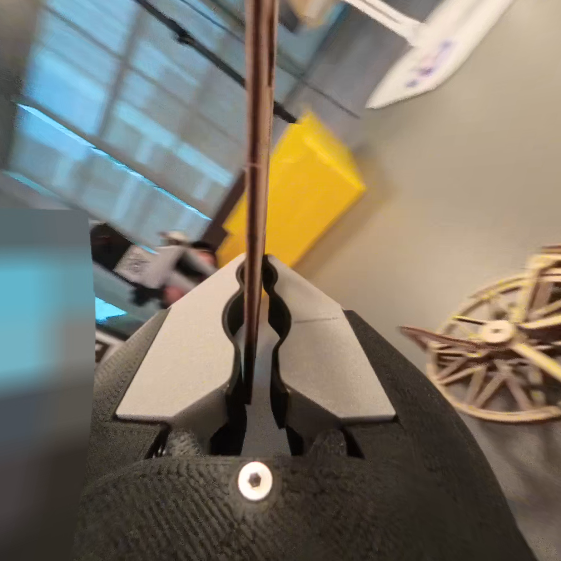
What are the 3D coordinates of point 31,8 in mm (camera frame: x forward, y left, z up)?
(2069, 1926, 2100)

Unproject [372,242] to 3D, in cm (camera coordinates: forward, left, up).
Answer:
(27.7, -8.4, 3.6)

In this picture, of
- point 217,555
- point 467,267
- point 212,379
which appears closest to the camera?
point 217,555

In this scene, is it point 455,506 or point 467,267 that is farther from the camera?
point 467,267

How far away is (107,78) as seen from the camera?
2.386m

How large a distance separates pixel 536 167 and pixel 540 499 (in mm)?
162

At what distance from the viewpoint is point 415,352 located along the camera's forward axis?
0.173 m

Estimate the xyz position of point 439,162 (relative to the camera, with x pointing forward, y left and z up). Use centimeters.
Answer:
(25.2, -13.1, 9.8)

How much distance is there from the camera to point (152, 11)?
2.353 ft

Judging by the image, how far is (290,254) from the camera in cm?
41.9

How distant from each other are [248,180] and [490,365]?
0.116m

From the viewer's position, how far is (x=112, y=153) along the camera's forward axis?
2.705 meters

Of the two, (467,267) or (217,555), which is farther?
(467,267)

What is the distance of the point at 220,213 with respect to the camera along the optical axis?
284.9 cm

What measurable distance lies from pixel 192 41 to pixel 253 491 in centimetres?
100.8

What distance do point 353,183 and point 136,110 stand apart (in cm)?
295.6

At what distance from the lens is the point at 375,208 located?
30.9 cm

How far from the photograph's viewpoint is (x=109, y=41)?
2.257 meters

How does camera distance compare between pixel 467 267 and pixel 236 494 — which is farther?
pixel 467 267

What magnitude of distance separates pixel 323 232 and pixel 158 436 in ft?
1.184

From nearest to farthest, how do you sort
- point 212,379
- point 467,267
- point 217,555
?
point 217,555 → point 212,379 → point 467,267

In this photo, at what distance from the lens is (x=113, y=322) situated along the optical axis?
3038 millimetres

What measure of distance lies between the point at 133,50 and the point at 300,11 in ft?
8.650
